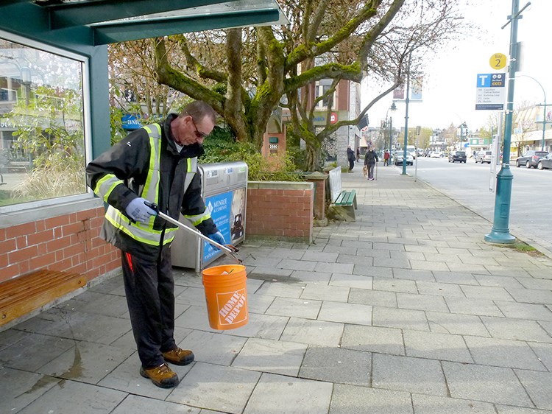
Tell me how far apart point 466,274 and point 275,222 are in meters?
2.98

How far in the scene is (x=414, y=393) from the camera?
2.83 meters

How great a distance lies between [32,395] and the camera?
2683 millimetres

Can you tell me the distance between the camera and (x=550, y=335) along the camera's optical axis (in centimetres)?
376

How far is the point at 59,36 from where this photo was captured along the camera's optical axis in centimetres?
418

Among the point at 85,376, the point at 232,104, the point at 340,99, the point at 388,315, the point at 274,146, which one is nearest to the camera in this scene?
the point at 85,376

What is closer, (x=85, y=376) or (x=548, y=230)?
(x=85, y=376)

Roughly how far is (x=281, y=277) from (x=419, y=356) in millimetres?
2226

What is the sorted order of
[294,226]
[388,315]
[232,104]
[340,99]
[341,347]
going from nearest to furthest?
[341,347], [388,315], [294,226], [232,104], [340,99]

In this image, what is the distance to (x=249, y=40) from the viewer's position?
11.9 meters

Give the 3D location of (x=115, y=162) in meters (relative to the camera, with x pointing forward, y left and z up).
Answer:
(2.54, 0.96, 0.27)

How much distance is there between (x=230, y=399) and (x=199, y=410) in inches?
8.3

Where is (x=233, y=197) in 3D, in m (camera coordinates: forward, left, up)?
(6.24, 0.62, 0.14)

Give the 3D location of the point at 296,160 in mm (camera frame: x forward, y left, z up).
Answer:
(18527, -869, 1983)

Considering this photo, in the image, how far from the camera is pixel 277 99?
352 inches

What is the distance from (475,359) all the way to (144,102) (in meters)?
18.5

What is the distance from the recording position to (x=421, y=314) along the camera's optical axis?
4.19 metres

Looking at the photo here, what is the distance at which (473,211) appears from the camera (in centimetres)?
1147

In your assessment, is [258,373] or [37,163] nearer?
[258,373]

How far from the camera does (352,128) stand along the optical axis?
36.9m

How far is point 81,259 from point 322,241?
4.03 meters

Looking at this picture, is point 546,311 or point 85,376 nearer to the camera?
point 85,376

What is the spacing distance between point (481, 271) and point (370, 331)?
108 inches
